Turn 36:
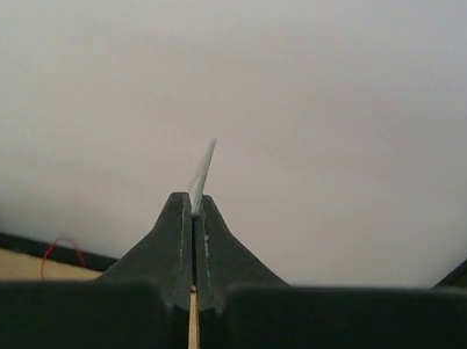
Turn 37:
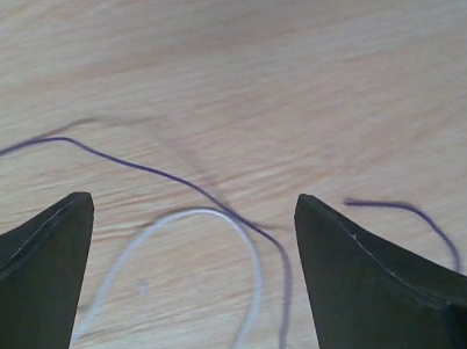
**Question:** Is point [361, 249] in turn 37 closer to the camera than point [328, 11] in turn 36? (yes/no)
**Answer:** yes

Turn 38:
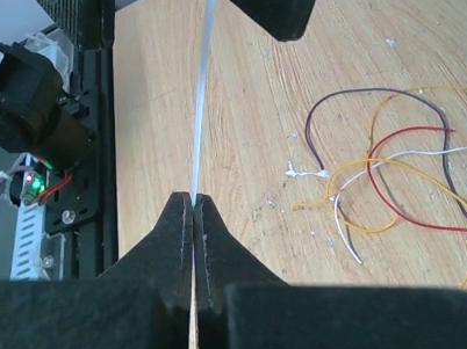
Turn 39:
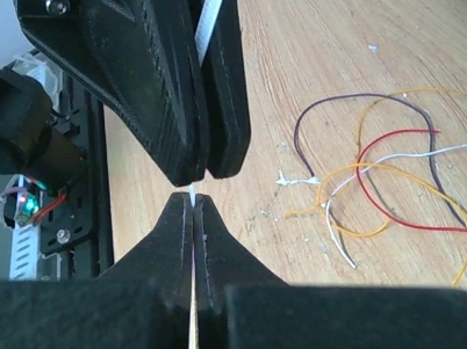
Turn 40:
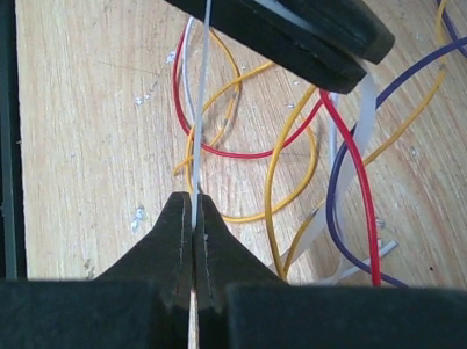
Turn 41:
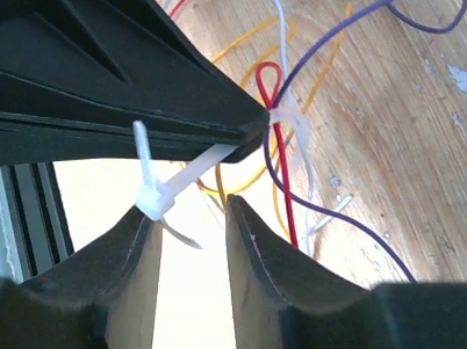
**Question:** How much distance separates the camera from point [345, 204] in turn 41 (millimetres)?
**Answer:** 195

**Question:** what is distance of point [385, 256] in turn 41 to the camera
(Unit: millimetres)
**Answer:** 186

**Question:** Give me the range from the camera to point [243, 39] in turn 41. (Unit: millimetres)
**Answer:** 225

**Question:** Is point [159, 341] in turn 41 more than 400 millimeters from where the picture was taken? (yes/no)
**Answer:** no

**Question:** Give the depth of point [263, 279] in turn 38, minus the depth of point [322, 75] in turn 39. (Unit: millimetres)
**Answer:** -377

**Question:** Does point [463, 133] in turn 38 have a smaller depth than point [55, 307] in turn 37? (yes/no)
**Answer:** no

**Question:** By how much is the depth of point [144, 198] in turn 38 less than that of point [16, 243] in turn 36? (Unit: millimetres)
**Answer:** 222

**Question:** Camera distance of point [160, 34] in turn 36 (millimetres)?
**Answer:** 430

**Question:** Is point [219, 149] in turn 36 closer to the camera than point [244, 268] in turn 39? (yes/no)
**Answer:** no

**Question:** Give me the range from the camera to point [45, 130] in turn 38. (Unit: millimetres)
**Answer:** 460

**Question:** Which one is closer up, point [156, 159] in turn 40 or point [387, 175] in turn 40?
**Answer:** point [387, 175] in turn 40

